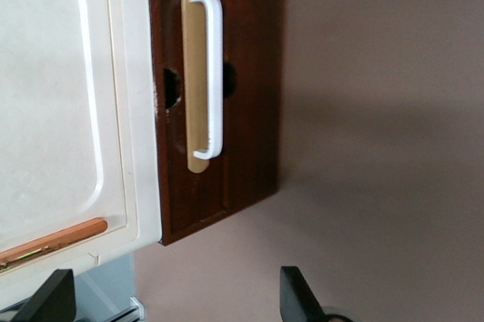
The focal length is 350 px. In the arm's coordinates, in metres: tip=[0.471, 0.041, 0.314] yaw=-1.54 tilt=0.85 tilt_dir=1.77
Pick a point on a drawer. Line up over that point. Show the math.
Drawer: at (248, 55)
Going straight down, the gripper lands at: (411, 132)
Offset right in the image ≈ -0.164 m
Offset up in the image ≈ 0.075 m
Image right, in the arm's axes = (cos(yaw), sin(yaw)) = (cos(-1.54), sin(-1.54)) = (0.031, -1.000)
Image up, in the arm's axes = (-sin(yaw), cos(yaw)) = (1.000, 0.031)
Move = offset right * image right + offset up * image up = -0.164 * (0.031, -1.000) + 0.075 * (1.000, 0.031) = (0.070, 0.166) m
Goal = tip + move = (0.471, 0.041) + (0.070, 0.166) = (0.541, 0.207) m
Distance to move = sqrt(0.070^2 + 0.166^2) = 0.180 m
Already lined up (within 0.02 m)? 0.180 >= 0.02, so no
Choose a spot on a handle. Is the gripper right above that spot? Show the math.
Handle: at (214, 75)
Going straight down, the gripper lands at: (411, 132)
Offset right in the image ≈ -0.135 m
Offset up in the image ≈ 0.061 m
Image right, in the arm's axes = (cos(yaw), sin(yaw)) = (cos(-1.54), sin(-1.54)) = (0.031, -1.000)
Image up, in the arm's axes = (-sin(yaw), cos(yaw)) = (1.000, 0.031)
Move = offset right * image right + offset up * image up = -0.135 * (0.031, -1.000) + 0.061 * (1.000, 0.031) = (0.057, 0.137) m
Goal = tip + move = (0.471, 0.041) + (0.057, 0.137) = (0.528, 0.178) m
Distance to move = sqrt(0.057^2 + 0.137^2) = 0.148 m
Lined up (within 0.02 m)? 0.148 >= 0.02, so no
